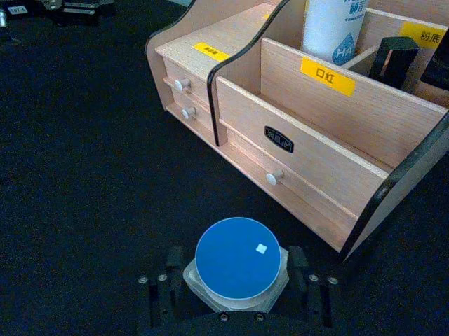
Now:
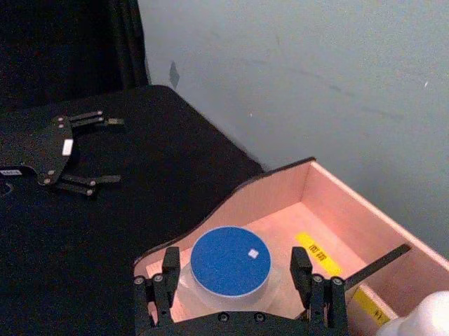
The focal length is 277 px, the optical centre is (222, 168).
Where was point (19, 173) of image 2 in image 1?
[25, 10]
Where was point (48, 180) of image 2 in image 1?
[53, 6]
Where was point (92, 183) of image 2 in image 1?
[92, 6]
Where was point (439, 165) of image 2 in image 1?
out of view
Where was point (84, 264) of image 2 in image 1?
[100, 98]
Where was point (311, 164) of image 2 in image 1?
out of view
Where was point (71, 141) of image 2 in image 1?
out of view
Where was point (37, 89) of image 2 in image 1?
out of view
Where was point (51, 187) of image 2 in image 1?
[58, 12]
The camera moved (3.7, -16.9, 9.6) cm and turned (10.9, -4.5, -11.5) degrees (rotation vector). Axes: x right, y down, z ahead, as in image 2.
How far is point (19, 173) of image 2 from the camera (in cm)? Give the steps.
In image 1: (25, 10)
Lens distortion: small
With the camera's turn undone = (25, 10) rotated by (-10.9, 4.5, 11.5) degrees = (97, 50)
Disparity in y = 50 - 173 = -123 px
Pixels from centre = 50 - 168 = -118 px
Depth = (focal length * move down - pixels from centre * move ahead) / disparity = (277 * (-16.9) - (-118) * 9.6) / (-123) = (-4681.3 - (-1132.8)) / (-123) = -3548.5 / (-123) = 28.8 cm
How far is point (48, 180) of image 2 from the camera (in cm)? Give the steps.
In image 1: (53, 6)
Lens distortion: small
With the camera's turn undone = (53, 6) rotated by (-10.9, 4.5, 11.5) degrees = (121, 51)
Disparity in y = 51 - 180 = -129 px
Pixels from centre = 51 - 168 = -117 px
Depth = (focal length * move down - pixels from centre * move ahead) / disparity = (277 * (-16.9) - (-117) * 9.6) / (-129) = (-4681.3 - (-1123.2)) / (-129) = -3558.1 / (-129) = 27.6 cm
